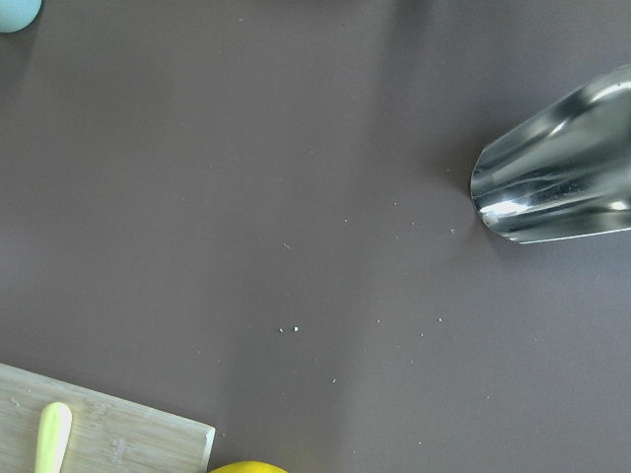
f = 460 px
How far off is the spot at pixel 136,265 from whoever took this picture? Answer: About 35.0 centimetres
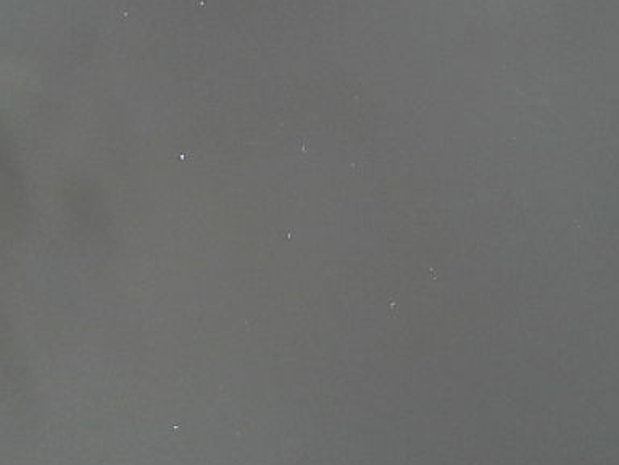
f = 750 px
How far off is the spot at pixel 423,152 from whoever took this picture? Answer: About 36.0 centimetres
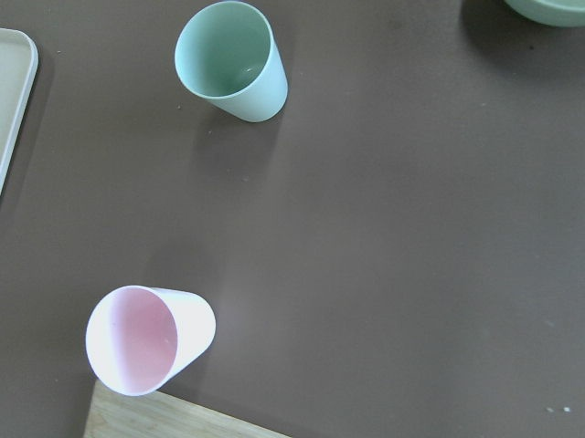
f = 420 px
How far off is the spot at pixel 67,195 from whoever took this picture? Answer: About 42.5 centimetres
